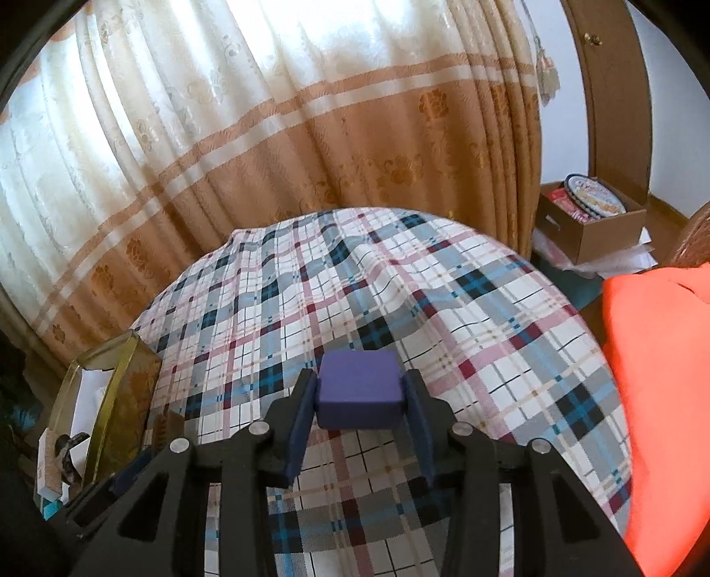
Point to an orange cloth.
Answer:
[656,399]

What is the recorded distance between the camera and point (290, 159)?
43.0 centimetres

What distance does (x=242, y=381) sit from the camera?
19.2 centimetres

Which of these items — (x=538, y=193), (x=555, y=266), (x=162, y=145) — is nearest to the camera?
(x=162, y=145)

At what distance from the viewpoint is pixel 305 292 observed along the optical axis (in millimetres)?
240

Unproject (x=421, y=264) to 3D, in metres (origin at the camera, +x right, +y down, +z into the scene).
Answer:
(0.049, -0.032, 0.207)

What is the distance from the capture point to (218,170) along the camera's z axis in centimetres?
42.6

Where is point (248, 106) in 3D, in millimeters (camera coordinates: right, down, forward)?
(-191, -348, 353)

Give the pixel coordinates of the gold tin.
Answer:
(119,399)

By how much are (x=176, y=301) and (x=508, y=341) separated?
380mm

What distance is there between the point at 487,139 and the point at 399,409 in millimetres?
630

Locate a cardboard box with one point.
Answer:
[594, 226]

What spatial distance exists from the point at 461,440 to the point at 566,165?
113.1 centimetres

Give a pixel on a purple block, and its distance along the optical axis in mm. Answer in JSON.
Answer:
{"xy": [356, 377], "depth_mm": 115}

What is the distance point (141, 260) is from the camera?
0.490 metres

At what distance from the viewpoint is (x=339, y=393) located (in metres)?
0.107

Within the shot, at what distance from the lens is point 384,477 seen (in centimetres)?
11.4

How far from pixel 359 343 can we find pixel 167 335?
0.256 metres

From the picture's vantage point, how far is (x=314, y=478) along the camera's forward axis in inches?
4.93

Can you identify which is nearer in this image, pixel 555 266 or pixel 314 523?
pixel 314 523

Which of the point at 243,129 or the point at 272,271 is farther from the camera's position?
the point at 243,129
